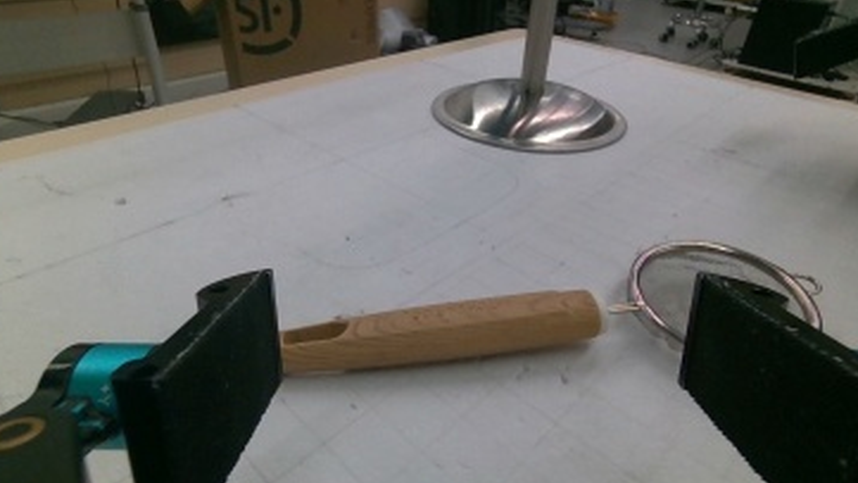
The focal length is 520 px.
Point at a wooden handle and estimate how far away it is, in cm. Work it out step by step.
Position in the image: (526, 322)
Edge pixels: (437, 304), (444, 361)
Span in the image = sqrt((444 - 437)^2 + (361 - 304)^2) = 57 px
Physical span ≈ 2.0 cm
Distance = focal length * physical span / span in the image = 520 * 2.0 / 57 = 18.2 cm
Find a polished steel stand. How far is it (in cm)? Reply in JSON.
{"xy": [526, 113], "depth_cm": 38.6}
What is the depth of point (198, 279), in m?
0.224
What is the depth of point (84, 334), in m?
0.194
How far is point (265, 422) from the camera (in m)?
0.167
